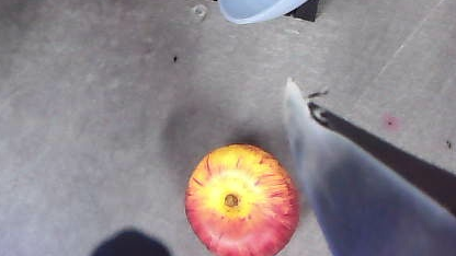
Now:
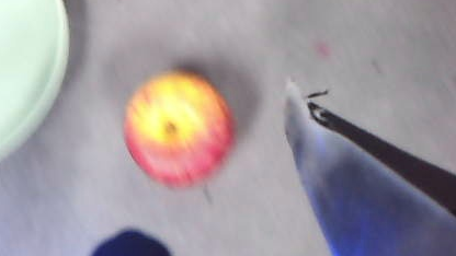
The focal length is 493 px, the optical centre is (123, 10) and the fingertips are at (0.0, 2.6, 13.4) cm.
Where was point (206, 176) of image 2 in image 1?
[270, 253]
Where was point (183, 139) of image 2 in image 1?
[245, 212]
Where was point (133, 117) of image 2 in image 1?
[193, 187]
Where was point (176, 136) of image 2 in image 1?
[237, 209]
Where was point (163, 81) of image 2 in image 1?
[225, 151]
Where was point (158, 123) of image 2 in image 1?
[218, 193]
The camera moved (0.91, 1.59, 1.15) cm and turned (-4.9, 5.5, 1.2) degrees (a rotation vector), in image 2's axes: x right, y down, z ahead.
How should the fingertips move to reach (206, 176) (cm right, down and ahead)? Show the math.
Same point in image 1: (270, 253)
Lens distortion: small
Corrected for the turn = (270, 253) rotated by (4.9, -5.5, -1.2) degrees = (220, 195)
Disparity in y = 195 - 176 = 19 px
Pixels from centre = 195 - 10 = 185 px
Depth = (focal length * move down - pixels from centre * move ahead) / disparity = (493 * 1.59 - 185 * 1.15) / 19 = (783.87 - 212.75) / 19 = 571.12 / 19 = 30.1 cm
Right of the camera = (x - centre x) * depth / focal length = (206 - 123) * 30.1 / 493 = 5.1 cm
Down from the camera = (y - centre y) * depth / focal length = (176 - 10) * 30.1 / 493 = 10.1 cm
From the fingertips = (right, down, depth) - fingertips = (5.1, 10.1, 30.1) - (0.0, 2.6, 13.4) = (5.1, 7.5, 16.7) cm
Between the fingers? no
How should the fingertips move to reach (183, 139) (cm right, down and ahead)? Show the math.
Same point in image 1: (245, 212)
Lens distortion: small
Corrected for the turn = (245, 212) rotated by (4.9, -5.5, -1.2) degrees = (196, 159)
Disparity in y = 159 - 139 = 20 px
Pixels from centre = 159 - 10 = 149 px
Depth = (focal length * move down - pixels from centre * move ahead) / disparity = (493 * 1.59 - 149 * 1.15) / 20 = (783.87 - 171.35) / 20 = 612.52 / 20 = 30.6 cm
Right of the camera = (x - centre x) * depth / focal length = (183 - 123) * 30.6 / 493 = 3.7 cm
Down from the camera = (y - centre y) * depth / focal length = (139 - 10) * 30.6 / 493 = 8.0 cm
From the fingertips = (right, down, depth) - fingertips = (3.7, 8.0, 30.6) - (0.0, 2.6, 13.4) = (3.7, 5.4, 17.2) cm
Between the fingers? no
